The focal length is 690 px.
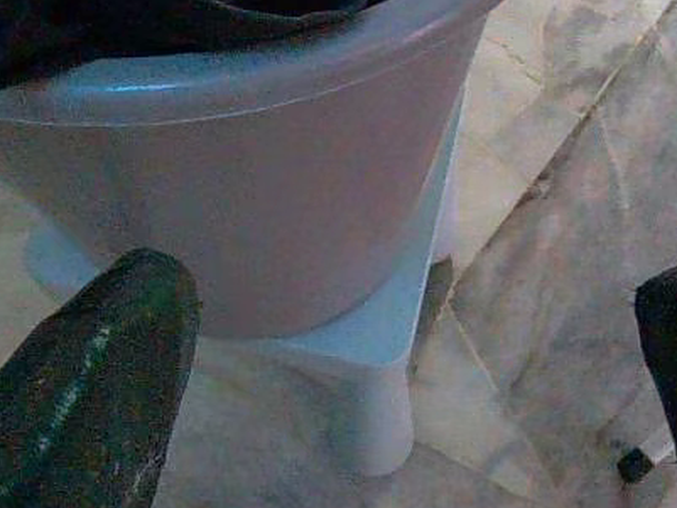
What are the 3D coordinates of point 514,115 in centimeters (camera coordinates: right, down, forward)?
(23.0, -18.0, 87.0)

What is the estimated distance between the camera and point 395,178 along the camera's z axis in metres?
0.312

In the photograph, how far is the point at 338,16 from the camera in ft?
0.567

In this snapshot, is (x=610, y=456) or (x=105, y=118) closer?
(x=105, y=118)

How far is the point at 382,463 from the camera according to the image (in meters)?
0.645

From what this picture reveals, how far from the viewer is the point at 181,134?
0.690ft

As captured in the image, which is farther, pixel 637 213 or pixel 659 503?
pixel 637 213

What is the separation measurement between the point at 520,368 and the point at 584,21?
528 millimetres

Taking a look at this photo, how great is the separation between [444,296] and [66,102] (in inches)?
24.58

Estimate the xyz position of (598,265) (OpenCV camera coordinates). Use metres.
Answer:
(0.305, 0.014, 0.777)

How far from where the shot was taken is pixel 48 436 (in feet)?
0.206

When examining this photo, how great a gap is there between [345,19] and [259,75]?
2.7cm

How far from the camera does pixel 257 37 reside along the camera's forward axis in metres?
0.175

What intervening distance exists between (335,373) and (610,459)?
373mm

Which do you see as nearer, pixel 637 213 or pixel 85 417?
pixel 85 417

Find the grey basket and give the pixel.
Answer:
(249, 171)

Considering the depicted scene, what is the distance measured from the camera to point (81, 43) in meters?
0.174

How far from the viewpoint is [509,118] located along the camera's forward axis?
868mm
